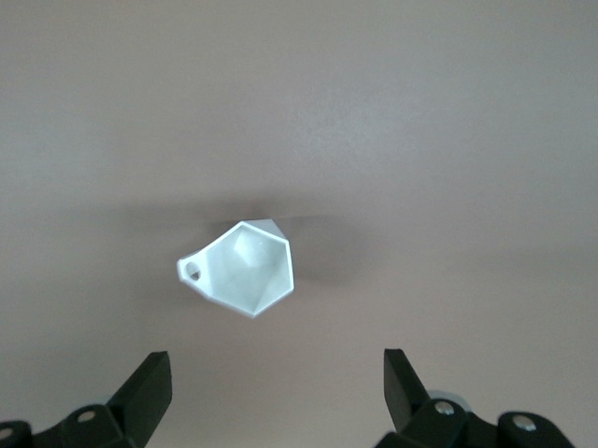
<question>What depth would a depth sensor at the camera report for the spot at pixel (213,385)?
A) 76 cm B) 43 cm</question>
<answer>B</answer>
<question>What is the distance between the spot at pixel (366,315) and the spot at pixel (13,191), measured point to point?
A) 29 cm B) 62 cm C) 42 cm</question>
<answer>C</answer>
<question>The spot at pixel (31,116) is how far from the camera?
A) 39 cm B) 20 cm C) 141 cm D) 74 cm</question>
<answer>A</answer>
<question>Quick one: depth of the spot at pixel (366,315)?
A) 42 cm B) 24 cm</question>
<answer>A</answer>
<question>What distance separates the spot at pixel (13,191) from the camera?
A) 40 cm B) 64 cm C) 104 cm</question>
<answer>A</answer>
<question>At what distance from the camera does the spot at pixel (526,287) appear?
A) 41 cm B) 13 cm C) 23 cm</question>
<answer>A</answer>
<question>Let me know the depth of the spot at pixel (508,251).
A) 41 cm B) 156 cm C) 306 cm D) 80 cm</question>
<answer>A</answer>
